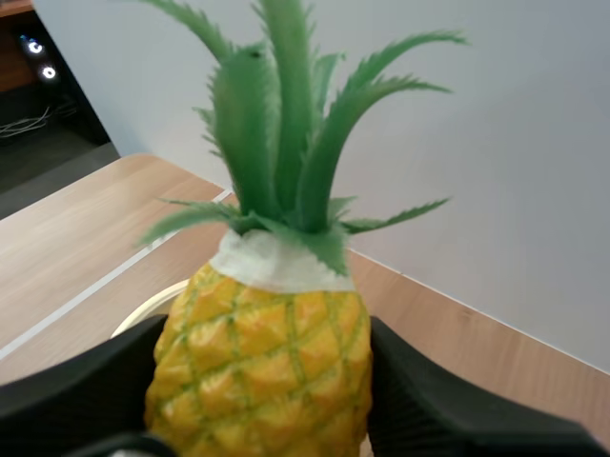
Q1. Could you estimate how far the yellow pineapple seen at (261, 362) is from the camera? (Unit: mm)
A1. 79

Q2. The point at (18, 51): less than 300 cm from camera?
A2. yes

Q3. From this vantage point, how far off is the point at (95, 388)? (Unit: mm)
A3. 78

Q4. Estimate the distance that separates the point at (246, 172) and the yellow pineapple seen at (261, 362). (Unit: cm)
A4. 4.2

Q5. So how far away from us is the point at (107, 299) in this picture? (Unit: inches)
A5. 15.2

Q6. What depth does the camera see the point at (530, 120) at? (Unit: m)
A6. 0.221

